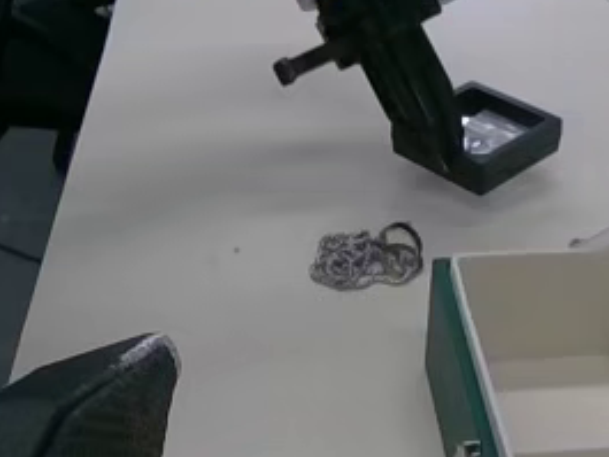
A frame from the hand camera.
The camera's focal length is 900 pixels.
Pixel x=502, y=242 has a depth from the camera of 0.45 metres.
Pixel x=596, y=331 has a depth from the camera of 0.36 metres.
Pixel x=286, y=430 has a depth from the camera of 0.35 metres.
Pixel x=506, y=115 has a depth from the camera of 0.50 metres.
